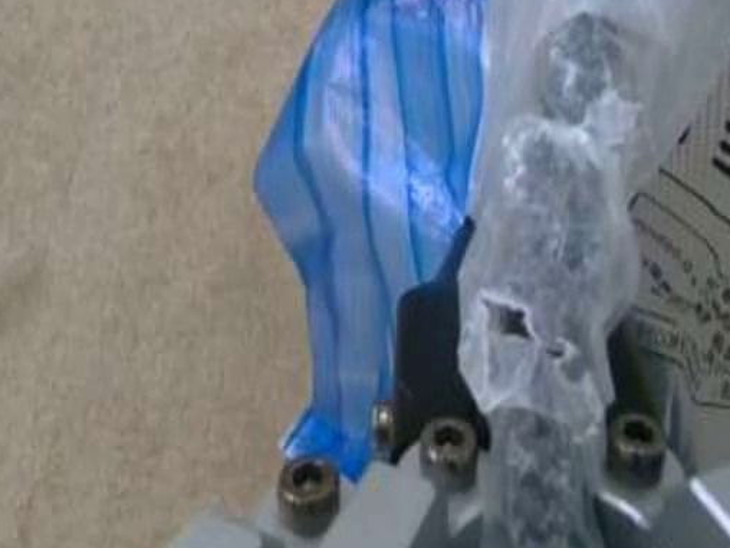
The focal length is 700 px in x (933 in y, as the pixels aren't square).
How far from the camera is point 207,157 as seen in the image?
50.7cm

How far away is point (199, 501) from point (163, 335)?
0.278ft

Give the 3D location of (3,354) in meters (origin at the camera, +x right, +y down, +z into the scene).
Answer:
(-0.221, 0.037, 0.451)

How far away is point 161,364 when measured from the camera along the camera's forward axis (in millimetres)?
456

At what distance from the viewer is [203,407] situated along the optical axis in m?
0.449

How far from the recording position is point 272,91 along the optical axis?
0.528 m

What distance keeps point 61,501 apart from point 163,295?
0.363ft

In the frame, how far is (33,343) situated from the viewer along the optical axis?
17.91 inches

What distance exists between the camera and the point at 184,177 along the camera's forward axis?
501mm

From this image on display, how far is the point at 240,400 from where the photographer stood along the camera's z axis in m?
0.453

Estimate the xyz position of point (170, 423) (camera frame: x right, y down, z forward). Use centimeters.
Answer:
(-11.9, 6.9, 44.4)

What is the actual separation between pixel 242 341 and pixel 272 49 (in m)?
0.178

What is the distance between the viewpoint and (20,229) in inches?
18.88

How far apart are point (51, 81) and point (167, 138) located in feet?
0.296

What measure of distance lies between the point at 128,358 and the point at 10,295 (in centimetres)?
8.2

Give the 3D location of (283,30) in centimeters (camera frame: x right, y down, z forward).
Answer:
(-6.1, -14.0, 54.7)

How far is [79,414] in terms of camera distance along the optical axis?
1.450 feet

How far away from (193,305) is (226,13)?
0.600 feet
